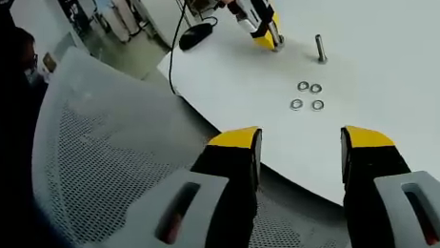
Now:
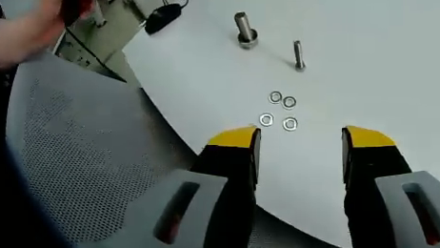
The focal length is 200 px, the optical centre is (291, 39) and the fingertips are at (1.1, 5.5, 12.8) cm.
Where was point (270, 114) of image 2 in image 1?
[299, 100]
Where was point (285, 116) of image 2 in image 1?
[313, 100]
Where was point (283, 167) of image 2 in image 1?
[313, 144]
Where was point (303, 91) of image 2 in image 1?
[326, 78]
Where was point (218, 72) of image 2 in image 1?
[251, 72]
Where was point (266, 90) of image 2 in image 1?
[294, 81]
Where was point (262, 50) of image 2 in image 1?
[288, 50]
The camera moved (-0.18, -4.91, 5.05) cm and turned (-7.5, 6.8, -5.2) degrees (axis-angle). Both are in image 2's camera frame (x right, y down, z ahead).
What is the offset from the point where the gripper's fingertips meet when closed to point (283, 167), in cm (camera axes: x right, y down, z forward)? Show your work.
Same point in image 1: (313, 144)
Lens distortion: too large to triangulate
Depth ≈ 20.9 cm
Right of the camera ≈ -1.0 cm
Down from the camera ≈ 15.6 cm
Offset = (right, down, depth) - fingertips = (-1.0, 15.6, 20.9) - (1.1, 5.5, 12.8) = (-2.1, 10.1, 8.1) cm
Between the fingers? no
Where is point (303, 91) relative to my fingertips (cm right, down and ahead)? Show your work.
Same point in image 1: (326, 78)
Lens distortion: small
With the camera's turn undone = (326, 78) rotated by (7.5, -6.8, 5.2) degrees = (299, 53)
Parallax in y = 53 - 91 = -38 px
Pixels from centre = 53 - 39 = 14 px
Depth = (focal length × move down - pixels from centre × move ahead) / parallax = (200 × (-4.91) - 14 × 5.05) / (-38) = (-982 - 70.7) / (-38) = -1052.7 / (-38) = 27.7 cm
Right of the camera = (x - centre x) × depth / focal length = (303 - 291) × 27.7 / 200 = 1.7 cm
Down from the camera = (y - centre y) × depth / focal length = (91 - 39) × 27.7 / 200 = 7.2 cm
Offset = (right, down, depth) - fingertips = (1.7, 7.2, 27.7) - (1.1, 5.5, 12.8) = (0.6, 1.7, 14.9) cm
Between the fingers? no
